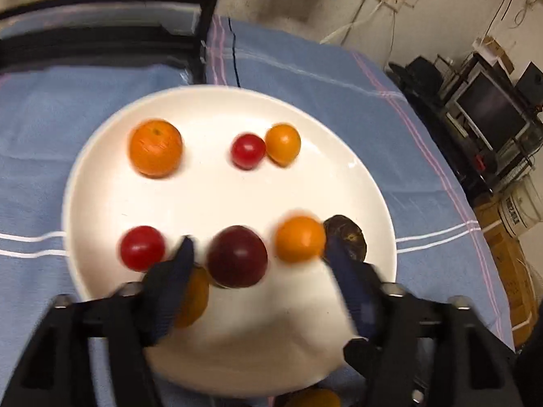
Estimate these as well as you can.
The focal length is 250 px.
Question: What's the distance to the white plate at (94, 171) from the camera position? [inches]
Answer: 5.8 in.

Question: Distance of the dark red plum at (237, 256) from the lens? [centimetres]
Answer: 13.4 cm.

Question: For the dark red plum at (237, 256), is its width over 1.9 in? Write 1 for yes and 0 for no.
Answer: 0

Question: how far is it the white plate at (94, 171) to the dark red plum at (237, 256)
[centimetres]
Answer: 11.6 cm.

